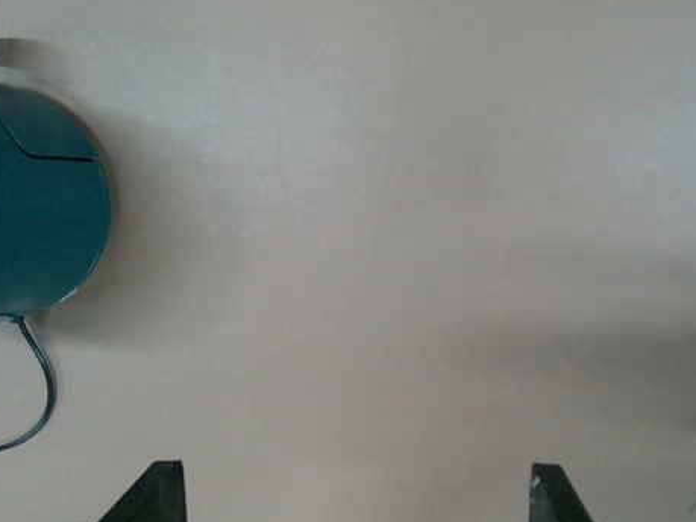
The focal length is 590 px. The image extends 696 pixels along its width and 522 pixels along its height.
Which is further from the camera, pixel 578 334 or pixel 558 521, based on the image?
pixel 578 334

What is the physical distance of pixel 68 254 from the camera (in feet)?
1.857

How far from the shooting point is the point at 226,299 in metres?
0.634

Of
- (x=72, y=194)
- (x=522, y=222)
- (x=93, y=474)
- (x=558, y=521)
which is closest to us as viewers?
(x=558, y=521)

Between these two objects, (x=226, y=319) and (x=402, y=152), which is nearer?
(x=402, y=152)

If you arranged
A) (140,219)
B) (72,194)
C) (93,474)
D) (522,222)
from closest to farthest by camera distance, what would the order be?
1. (72,194)
2. (522,222)
3. (140,219)
4. (93,474)

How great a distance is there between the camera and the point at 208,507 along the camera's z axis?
66.7cm

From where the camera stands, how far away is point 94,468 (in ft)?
2.215

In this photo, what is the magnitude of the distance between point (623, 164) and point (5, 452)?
2.436 feet

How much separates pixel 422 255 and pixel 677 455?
35.4cm

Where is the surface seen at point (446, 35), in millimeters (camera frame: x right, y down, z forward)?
(98, -221, 578)

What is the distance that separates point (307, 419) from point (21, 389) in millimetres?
317

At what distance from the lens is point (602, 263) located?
0.588 meters

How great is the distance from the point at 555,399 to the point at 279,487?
319mm

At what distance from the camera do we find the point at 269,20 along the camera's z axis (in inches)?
23.41

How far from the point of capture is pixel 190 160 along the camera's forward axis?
0.620 m

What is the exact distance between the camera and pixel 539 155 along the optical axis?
1.911ft

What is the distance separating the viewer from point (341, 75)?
593 millimetres

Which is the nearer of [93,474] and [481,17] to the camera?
[481,17]

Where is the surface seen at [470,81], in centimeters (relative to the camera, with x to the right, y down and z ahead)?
(12.3, -17.8, 58.1)

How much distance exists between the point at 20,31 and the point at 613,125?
1.975 feet

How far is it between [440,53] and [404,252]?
0.201m

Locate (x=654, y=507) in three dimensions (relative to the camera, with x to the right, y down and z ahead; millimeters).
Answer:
(338, 273, 613)
